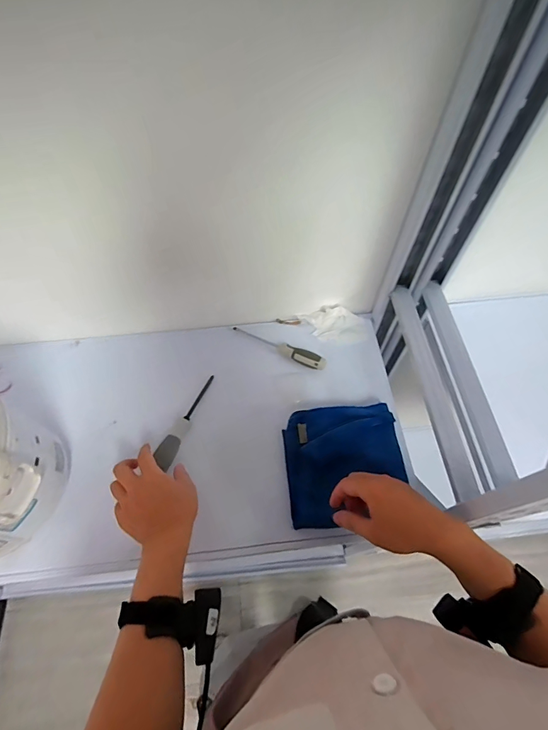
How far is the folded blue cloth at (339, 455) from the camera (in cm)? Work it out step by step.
Opposite edges: (285, 467), (405, 468)
Physical size: about 18.4 cm
Apparent size = sqrt((405 - 285)^2 + (468 - 467)^2) = 120 px
Focal length: about 380 px
Depth = focal length * physical size / apparent size = 380 * 18.4 / 120 = 58.3 cm
